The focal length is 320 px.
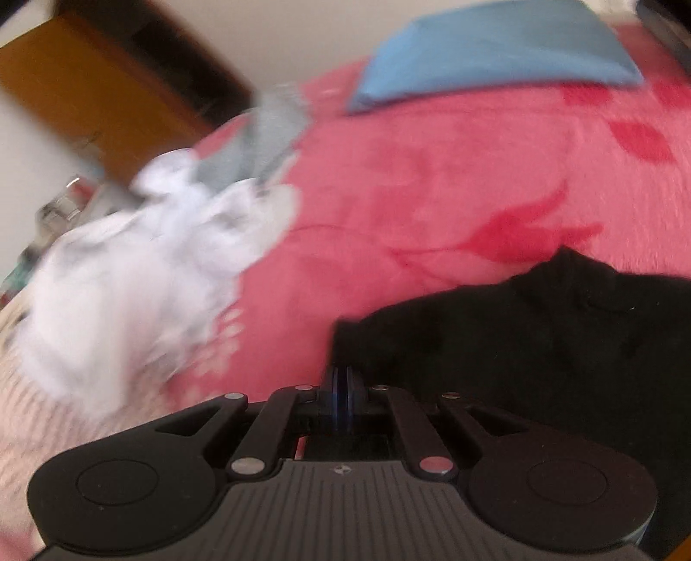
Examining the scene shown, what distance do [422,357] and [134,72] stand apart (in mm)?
2483

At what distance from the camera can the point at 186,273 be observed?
26.3 cm

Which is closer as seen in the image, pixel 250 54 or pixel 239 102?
pixel 250 54

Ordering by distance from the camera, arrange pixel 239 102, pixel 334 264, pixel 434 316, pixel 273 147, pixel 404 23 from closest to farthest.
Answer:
pixel 434 316 → pixel 334 264 → pixel 273 147 → pixel 404 23 → pixel 239 102

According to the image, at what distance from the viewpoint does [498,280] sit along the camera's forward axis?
0.14 meters

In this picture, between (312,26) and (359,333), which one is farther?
(312,26)

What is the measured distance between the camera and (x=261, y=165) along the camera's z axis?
0.33m

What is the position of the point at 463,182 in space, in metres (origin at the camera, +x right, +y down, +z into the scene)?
(0.076, -0.071, 0.183)

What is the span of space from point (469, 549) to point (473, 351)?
0.10 m

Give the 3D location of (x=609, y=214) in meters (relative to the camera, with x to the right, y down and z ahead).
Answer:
(0.137, -0.042, 0.120)

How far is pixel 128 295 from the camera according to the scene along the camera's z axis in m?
0.22

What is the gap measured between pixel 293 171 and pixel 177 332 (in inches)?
7.67

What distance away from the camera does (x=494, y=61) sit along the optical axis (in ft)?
0.64

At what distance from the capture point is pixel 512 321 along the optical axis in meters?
0.12

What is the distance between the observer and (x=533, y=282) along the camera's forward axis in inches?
4.96

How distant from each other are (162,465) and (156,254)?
25.8 cm

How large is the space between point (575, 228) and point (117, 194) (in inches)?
82.87

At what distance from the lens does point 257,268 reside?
0.27 meters

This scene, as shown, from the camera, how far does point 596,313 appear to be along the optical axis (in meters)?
0.10

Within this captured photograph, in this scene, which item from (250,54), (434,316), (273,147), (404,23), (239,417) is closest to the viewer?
(239,417)

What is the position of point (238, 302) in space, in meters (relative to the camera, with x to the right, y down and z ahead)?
(-0.087, 0.005, 0.260)

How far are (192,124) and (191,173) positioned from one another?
2009mm

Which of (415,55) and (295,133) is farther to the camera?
(295,133)
